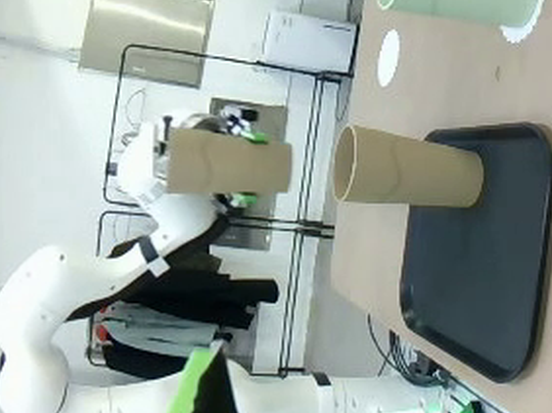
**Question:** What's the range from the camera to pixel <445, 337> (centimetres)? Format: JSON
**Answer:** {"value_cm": 82}

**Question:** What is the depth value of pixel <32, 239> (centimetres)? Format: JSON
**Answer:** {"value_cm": 450}

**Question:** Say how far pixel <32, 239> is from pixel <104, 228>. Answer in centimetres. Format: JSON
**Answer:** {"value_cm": 51}

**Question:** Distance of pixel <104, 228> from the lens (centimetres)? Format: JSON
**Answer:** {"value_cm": 455}

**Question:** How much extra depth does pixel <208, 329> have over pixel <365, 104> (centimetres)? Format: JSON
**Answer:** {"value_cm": 329}

